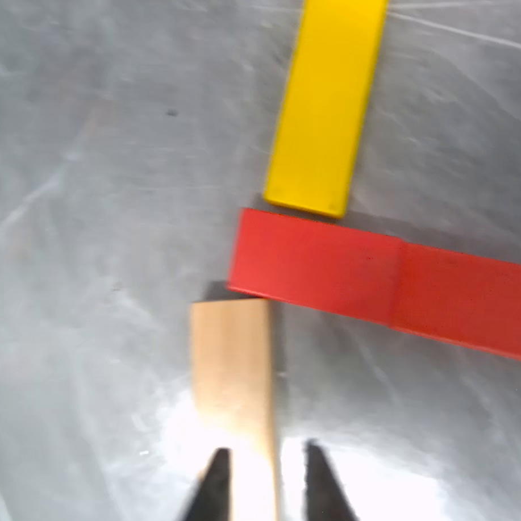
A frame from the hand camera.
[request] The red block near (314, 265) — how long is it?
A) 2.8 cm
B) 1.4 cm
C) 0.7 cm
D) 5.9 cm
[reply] D
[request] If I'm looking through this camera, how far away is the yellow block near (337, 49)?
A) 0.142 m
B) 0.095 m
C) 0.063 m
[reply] A
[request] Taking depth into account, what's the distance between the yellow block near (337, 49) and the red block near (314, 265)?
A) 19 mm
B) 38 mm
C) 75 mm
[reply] C
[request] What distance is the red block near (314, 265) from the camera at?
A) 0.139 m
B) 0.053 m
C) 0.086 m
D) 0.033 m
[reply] A
